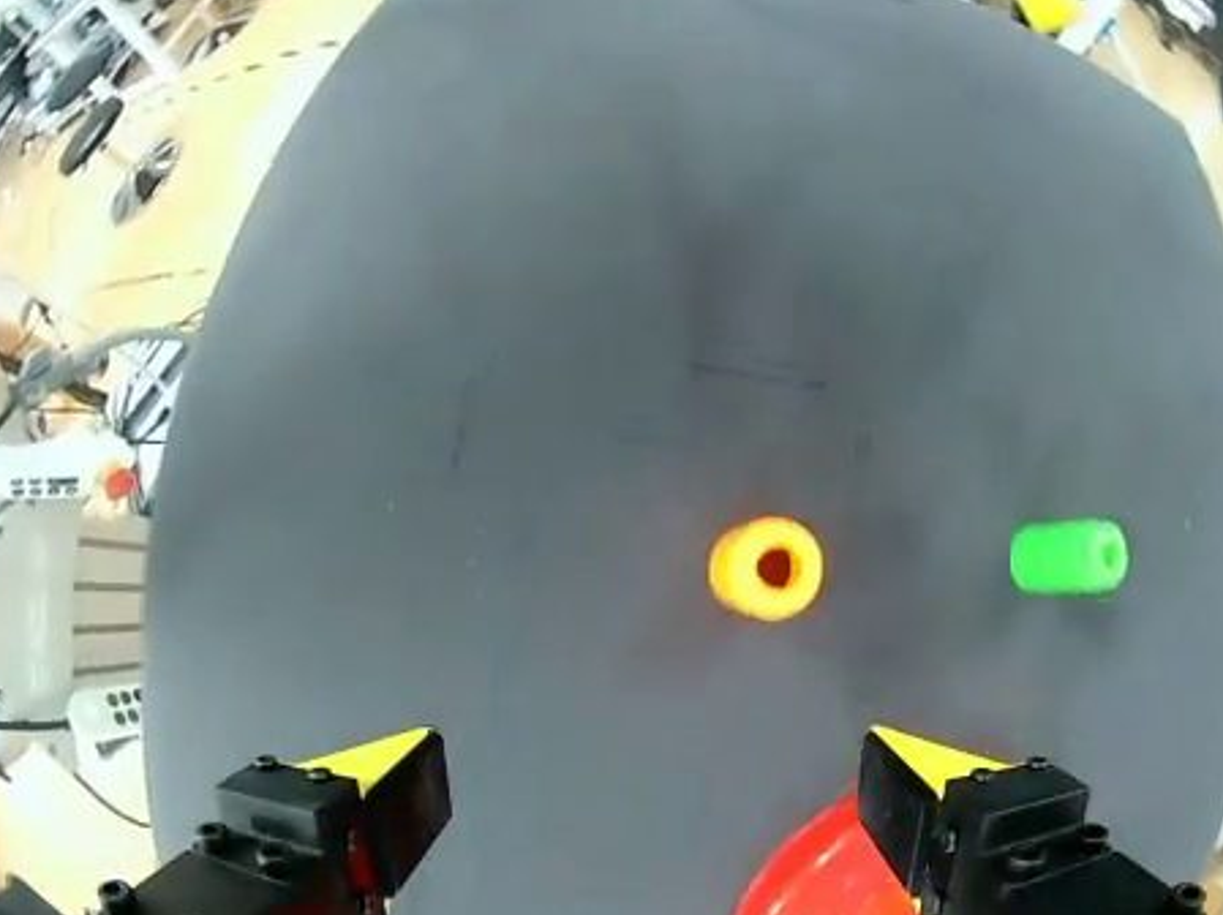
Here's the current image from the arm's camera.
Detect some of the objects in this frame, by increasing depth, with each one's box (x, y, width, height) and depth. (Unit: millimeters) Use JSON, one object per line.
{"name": "yellow cylinder", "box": [708, 517, 117, 107], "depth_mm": 168}
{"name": "green cylinder", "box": [1011, 517, 117, 79], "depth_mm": 185}

